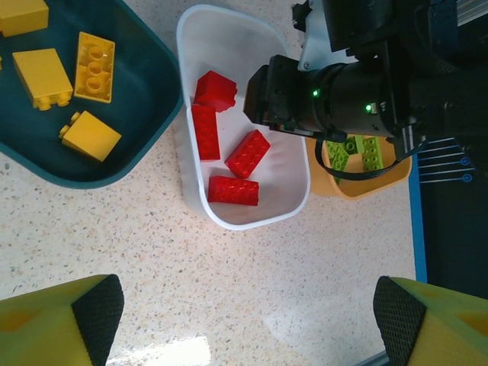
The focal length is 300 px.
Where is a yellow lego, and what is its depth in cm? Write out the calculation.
Location: (40, 68)
Edge pixels: (24, 85), (63, 69)
Apparent size = sqrt((63 - 24)^2 + (85 - 69)^2) = 42 px
True size ≈ 3.4 cm
Depth = focal length * true size / apparent size = 300 * 3.4 / 42 = 24.3 cm
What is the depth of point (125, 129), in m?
0.316
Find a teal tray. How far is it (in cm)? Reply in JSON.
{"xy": [145, 106], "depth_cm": 33.1}
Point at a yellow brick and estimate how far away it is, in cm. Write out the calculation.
Location: (88, 136)
Edge pixels: (79, 150), (99, 120)
Apparent size = sqrt((99 - 79)^2 + (150 - 120)^2) = 36 px
True size ≈ 3.3 cm
Depth = focal length * true size / apparent size = 300 * 3.3 / 36 = 27.5 cm
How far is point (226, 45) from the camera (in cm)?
39.9
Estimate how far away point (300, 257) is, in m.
0.449
